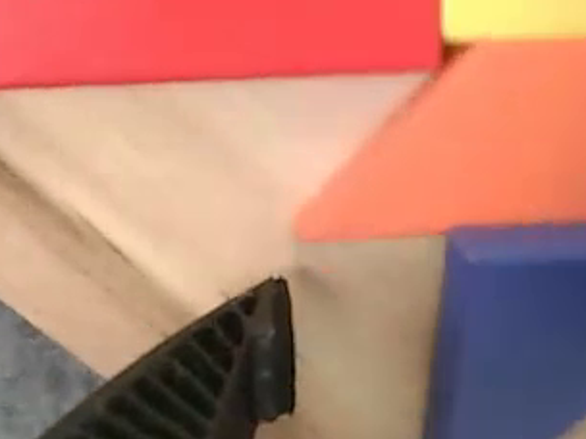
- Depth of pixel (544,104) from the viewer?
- Roughly 0.12 meters.
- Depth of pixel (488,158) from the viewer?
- Roughly 0.12 meters.
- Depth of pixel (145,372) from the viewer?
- Roughly 0.11 meters.
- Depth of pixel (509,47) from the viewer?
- Roughly 0.12 meters.
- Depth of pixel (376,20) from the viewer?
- Roughly 0.11 meters.
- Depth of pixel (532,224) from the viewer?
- Roughly 0.12 meters.
